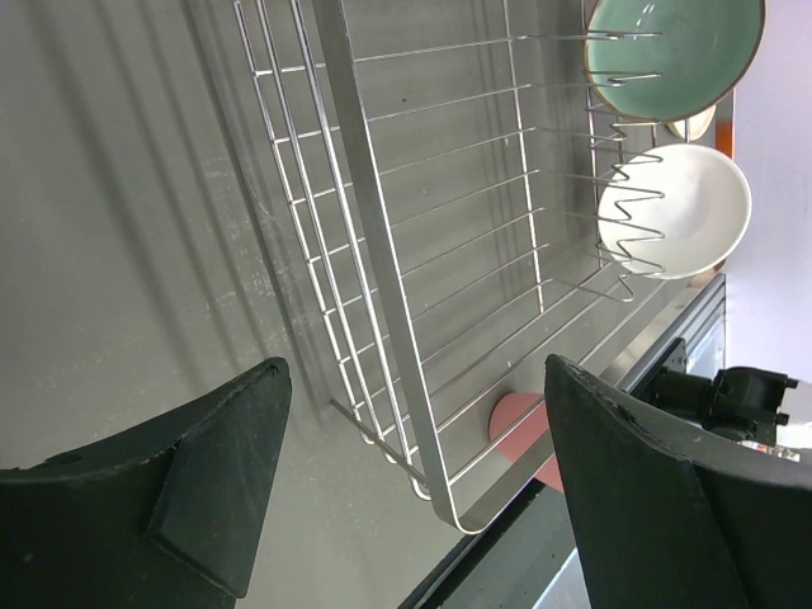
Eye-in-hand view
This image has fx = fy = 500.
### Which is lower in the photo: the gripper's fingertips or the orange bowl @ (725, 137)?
The gripper's fingertips

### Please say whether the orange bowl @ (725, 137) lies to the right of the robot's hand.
Yep

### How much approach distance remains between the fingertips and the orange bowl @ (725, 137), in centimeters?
30.9

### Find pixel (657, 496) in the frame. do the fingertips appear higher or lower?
Higher

